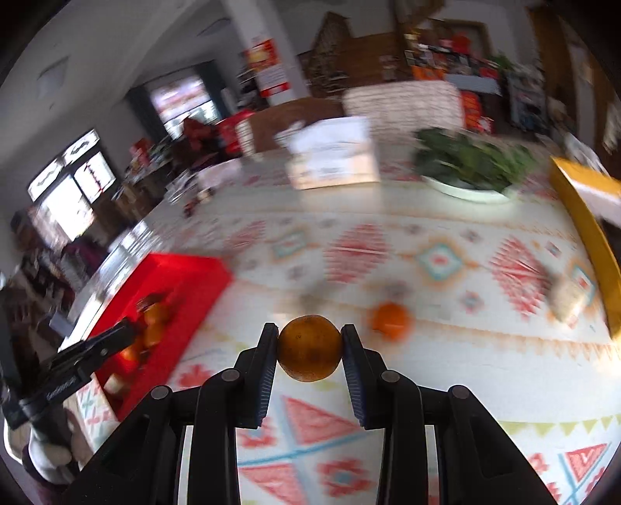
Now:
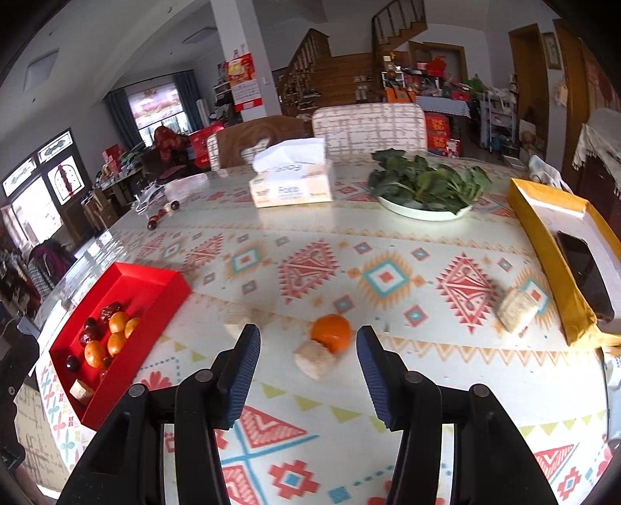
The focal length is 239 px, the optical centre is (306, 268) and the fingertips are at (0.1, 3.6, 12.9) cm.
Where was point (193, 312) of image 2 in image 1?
[236, 301]
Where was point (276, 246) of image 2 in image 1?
[322, 228]
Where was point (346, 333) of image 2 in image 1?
[404, 320]
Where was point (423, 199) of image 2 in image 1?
[469, 178]
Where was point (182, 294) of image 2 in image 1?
[223, 282]
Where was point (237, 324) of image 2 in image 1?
[284, 313]
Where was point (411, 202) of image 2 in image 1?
[458, 182]
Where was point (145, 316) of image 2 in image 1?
[184, 306]
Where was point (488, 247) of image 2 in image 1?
[536, 230]
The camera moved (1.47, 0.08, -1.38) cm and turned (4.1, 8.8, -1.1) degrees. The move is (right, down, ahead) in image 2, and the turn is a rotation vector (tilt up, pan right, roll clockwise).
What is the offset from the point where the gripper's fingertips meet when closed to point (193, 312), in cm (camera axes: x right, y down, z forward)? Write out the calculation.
In image 1: (236, 301)
Lens distortion: small
Without the rotation = (236, 301) rotated by (-4.1, -8.8, 1.1) degrees = (192, 319)
Shift in y = 319 − 312 = 7 px, too small to triangulate
Depth by eye ≈ 26.3 cm
Right of the camera ≈ -13.7 cm
Down from the camera ≈ 5.3 cm
Offset = (right, down, depth) − fingertips = (-13.7, 5.3, 26.3) − (0.1, 3.6, 12.9) = (-13.8, 1.7, 13.4) cm
Is that point where the fingertips would close? no
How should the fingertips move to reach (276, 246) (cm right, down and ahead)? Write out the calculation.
In image 1: (322, 228)
Lens distortion: small
Without the rotation = (322, 228) rotated by (-4.1, -8.8, 1.1) degrees = (286, 245)
Shift in x = 286 − 276 = 10 px
Pixels from centre = 286 − 306 = -20 px
Depth = (focal length × move right − pixels from centre × move ahead) ÷ shift = (239 × 1.47 − (-20) × (-1.38)) ÷ 10 = (351.33 − 27.6) ÷ 10 = 323.73 ÷ 10 = 32.4 cm
Right of the camera = (x − centre x) × depth ÷ focal length = (276 − 306) × 32.4 ÷ 239 = -4.1 cm
Down from the camera = (y − centre y) × depth ÷ focal length = (246 − 268) × 32.4 ÷ 239 = -3.0 cm
Offset = (right, down, depth) − fingertips = (-4.1, -3.0, 32.4) − (0.1, 3.6, 12.9) = (-4.2, -6.6, 19.5) cm
Is that point where the fingertips would close? no
